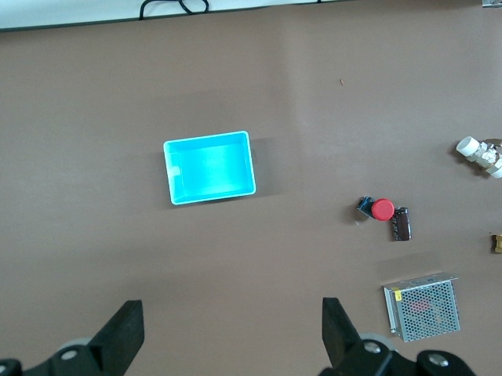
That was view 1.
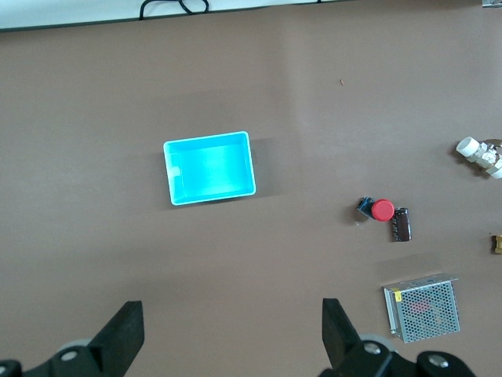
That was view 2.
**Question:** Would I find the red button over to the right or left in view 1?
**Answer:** Right

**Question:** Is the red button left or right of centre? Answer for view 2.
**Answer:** Right

